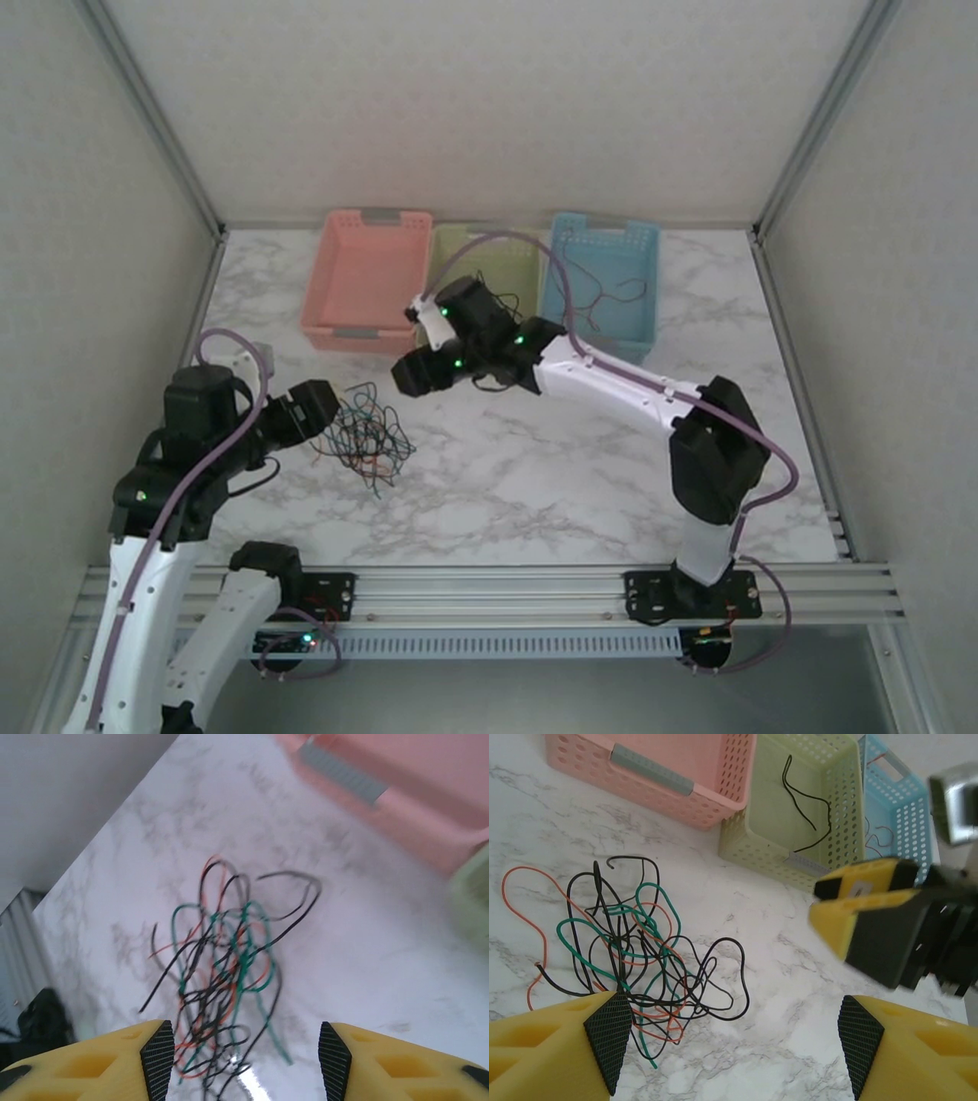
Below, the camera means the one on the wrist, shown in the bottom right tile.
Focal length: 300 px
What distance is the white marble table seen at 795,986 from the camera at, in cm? about 42.3 centimeters
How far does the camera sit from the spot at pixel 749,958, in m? about 0.393 meters
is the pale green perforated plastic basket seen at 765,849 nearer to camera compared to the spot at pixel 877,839 yes
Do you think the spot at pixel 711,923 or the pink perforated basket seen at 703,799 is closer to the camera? the pink perforated basket seen at 703,799
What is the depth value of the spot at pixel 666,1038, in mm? about 314 millimeters
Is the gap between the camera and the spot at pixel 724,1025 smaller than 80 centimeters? yes
